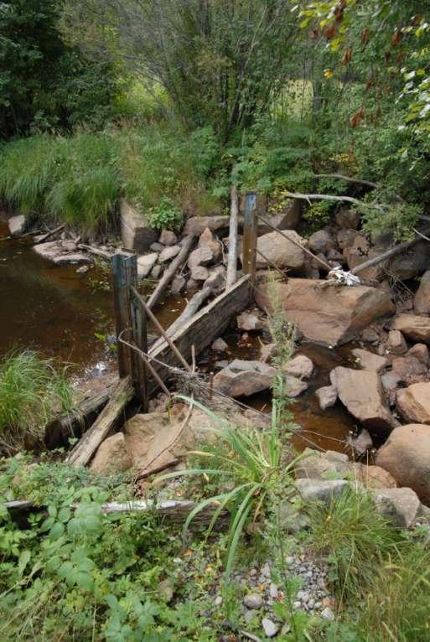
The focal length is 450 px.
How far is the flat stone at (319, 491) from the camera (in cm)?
246.1
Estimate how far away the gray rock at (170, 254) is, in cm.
698.8
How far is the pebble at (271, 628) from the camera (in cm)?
200.8
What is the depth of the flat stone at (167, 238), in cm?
727.3
